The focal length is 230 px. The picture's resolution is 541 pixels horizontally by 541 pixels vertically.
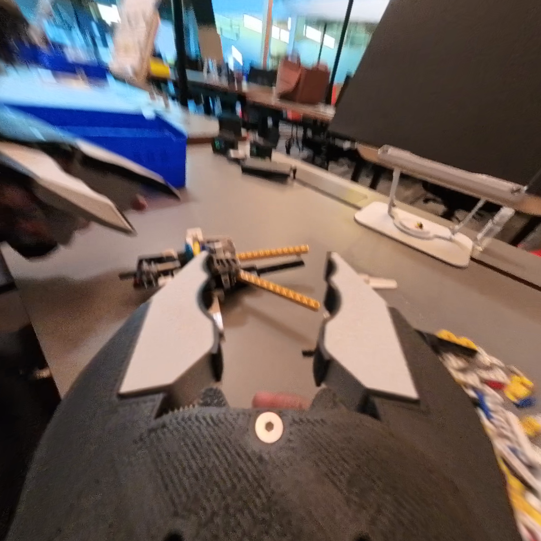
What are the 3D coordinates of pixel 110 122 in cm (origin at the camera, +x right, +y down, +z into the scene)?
(-36.2, -33.4, 51.2)

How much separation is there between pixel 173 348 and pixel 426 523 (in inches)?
2.69

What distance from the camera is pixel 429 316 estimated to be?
30.1 centimetres

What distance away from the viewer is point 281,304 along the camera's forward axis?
280 mm

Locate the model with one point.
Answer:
(216, 263)

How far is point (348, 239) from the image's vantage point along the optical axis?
424mm

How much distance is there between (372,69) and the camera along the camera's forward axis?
41.3 centimetres

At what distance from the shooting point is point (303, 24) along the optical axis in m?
4.584

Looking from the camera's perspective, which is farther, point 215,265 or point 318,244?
point 318,244

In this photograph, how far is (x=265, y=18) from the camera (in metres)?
4.732

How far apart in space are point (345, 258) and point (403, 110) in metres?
0.275

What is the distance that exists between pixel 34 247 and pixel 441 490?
12.87 inches

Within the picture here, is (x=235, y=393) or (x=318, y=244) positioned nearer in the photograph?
(x=235, y=393)

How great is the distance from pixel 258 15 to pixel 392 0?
656.1cm

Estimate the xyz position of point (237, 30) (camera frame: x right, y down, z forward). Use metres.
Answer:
(-0.727, -5.221, 4.939)

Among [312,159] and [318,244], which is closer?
[318,244]

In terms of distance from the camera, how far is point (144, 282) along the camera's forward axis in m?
0.238

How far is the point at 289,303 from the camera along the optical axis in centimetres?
28.3
